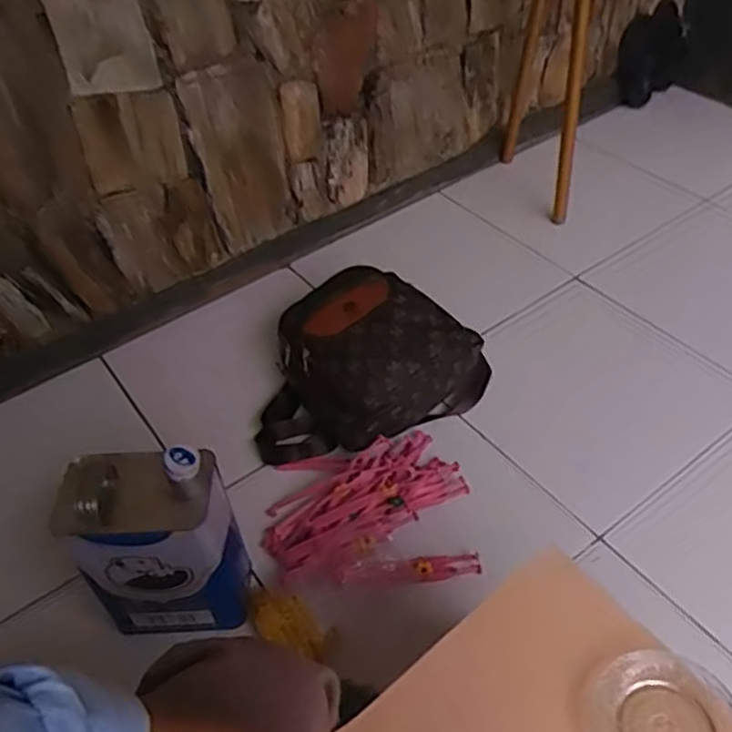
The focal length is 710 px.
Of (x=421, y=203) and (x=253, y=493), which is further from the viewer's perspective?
(x=421, y=203)

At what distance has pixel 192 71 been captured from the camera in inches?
43.72

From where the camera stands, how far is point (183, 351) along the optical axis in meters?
1.258

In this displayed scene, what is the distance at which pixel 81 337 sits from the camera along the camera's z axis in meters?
1.156

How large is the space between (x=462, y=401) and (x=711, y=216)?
69.3 centimetres

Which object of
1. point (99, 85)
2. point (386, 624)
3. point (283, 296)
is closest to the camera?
point (386, 624)

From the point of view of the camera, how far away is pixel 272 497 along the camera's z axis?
100.1cm

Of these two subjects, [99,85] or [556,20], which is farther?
[556,20]

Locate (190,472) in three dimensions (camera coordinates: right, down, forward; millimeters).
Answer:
(-185, 112, 749)

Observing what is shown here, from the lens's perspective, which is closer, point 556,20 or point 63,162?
point 63,162

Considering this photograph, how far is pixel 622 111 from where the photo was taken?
1.664 m

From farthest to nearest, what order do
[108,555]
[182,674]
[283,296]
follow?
1. [283,296]
2. [108,555]
3. [182,674]

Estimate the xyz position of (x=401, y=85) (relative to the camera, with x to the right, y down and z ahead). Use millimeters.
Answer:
(66, -512, 1296)

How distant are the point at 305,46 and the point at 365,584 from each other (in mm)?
845

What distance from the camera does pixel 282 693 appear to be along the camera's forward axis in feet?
1.515

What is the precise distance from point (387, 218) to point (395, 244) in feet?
0.174

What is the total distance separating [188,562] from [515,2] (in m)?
1.174

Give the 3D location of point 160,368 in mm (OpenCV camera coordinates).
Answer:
(-358, 4, 1239)

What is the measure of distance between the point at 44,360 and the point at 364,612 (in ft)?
2.110

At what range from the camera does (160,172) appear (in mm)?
1110

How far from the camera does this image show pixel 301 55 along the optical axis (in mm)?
1172

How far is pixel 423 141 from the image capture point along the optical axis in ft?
4.602

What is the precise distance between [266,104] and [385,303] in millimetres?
405
